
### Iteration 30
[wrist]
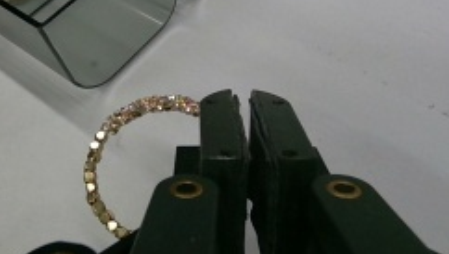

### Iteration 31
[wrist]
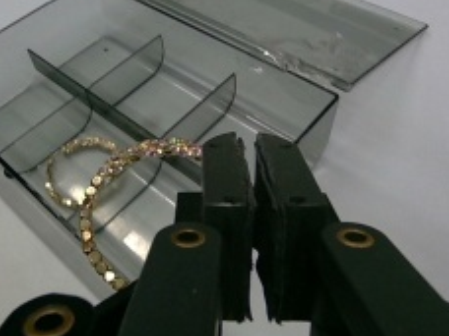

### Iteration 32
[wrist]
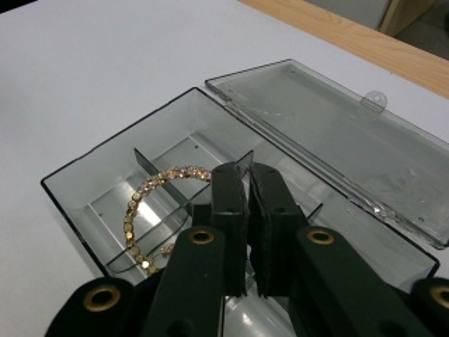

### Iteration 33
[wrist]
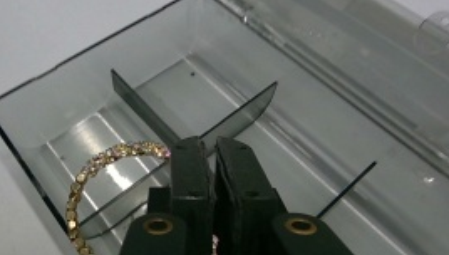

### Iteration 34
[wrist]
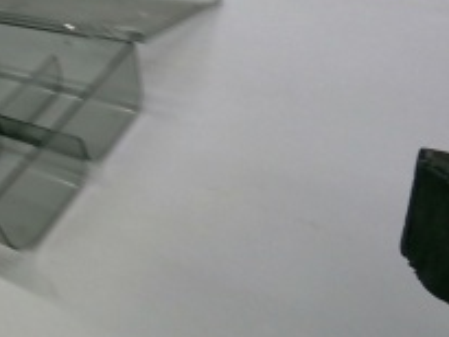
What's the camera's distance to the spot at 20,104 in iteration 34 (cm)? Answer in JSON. {"result_cm": 28.4}
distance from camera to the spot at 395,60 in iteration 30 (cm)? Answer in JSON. {"result_cm": 16.0}
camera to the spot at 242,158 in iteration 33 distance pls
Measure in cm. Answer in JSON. {"result_cm": 9.5}
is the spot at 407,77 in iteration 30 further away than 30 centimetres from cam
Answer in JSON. {"result": false}
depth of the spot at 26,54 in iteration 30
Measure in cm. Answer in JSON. {"result_cm": 17.3}
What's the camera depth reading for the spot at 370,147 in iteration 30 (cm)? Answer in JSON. {"result_cm": 14.2}
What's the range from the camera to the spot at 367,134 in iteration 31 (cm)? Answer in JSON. {"result_cm": 23.9}
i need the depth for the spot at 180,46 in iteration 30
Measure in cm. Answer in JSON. {"result_cm": 17.0}
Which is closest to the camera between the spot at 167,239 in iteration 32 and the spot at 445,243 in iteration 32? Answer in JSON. {"result": "spot at 445,243 in iteration 32"}
